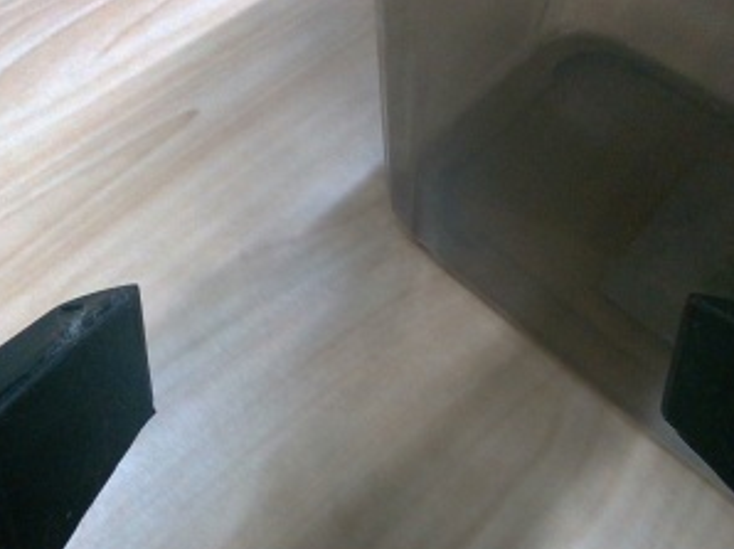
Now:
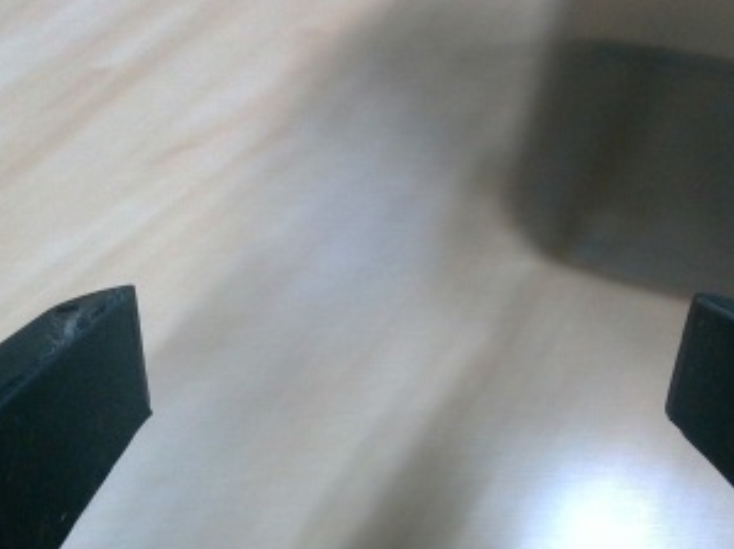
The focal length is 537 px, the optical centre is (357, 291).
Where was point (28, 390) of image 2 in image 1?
on the gripper
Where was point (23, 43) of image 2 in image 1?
[100, 62]
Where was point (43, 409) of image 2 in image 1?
on the gripper
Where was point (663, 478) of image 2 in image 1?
out of view
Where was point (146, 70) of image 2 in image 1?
[245, 122]
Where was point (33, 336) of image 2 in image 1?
on the gripper
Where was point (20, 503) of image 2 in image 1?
on the gripper
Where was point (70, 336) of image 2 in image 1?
on the gripper
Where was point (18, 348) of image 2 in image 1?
on the gripper
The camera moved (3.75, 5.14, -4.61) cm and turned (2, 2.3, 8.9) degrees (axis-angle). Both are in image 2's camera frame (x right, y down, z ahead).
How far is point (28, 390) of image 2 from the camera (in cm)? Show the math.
Match in image 1: it moves with the camera, so can't triangulate
Estimated depth ≈ 6.0 cm
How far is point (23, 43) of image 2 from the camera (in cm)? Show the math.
Match in image 1: (100, 62)
Lens distortion: small
Without the rotation = (100, 62) rotated by (-2, -2.3, -8.9) degrees = (45, 123)
Shift in y = 123 - 43 = 80 px
Pixels from centre = 123 - 291 = -168 px
Depth = (focal length × move down - pixels from centre × move ahead) / shift = (537 × 5.14 - (-168) × (-4.61)) / 80 = (2760.18 - 774.48) / 80 = 1985.7 / 80 = 24.8 cm
